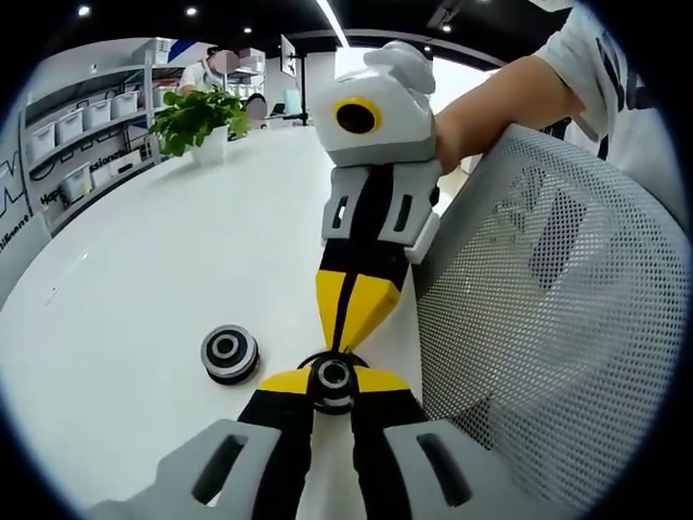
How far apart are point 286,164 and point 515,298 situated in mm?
591

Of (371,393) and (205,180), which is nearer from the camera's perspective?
(371,393)

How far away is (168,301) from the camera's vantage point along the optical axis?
7.24 inches

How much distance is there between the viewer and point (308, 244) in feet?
0.878

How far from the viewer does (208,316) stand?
177mm

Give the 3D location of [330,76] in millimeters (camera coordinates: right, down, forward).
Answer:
(-254, -4175, 3866)

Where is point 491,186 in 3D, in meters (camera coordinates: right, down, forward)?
(0.143, -0.074, 0.179)

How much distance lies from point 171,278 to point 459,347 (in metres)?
0.297

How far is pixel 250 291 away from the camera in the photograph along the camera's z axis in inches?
8.02

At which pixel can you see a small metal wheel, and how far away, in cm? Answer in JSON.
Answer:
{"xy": [332, 375], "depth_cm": 12.5}

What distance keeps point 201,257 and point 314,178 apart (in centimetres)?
30.2

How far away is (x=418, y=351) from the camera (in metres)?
0.161

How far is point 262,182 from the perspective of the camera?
1.459ft

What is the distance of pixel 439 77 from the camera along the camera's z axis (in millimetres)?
3522

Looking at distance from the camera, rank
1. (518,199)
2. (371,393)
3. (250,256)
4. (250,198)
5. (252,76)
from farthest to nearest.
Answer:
(252,76) > (250,198) > (250,256) > (518,199) > (371,393)

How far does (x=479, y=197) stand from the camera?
19.3 centimetres

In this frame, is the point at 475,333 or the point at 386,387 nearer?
the point at 386,387

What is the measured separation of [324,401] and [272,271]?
0.147 meters
